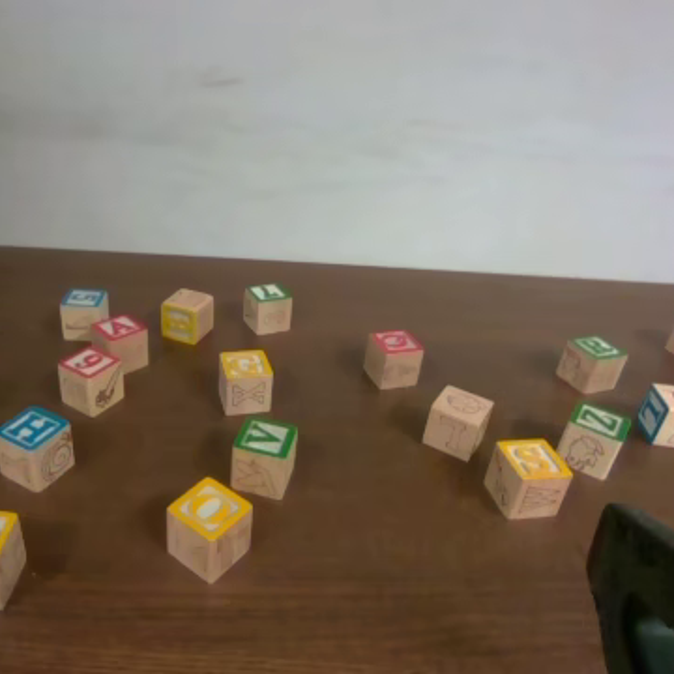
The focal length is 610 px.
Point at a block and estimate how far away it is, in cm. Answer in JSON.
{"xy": [208, 515], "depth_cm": 28.7}
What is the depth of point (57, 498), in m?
0.33
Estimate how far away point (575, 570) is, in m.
0.31
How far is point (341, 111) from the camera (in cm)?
56.2
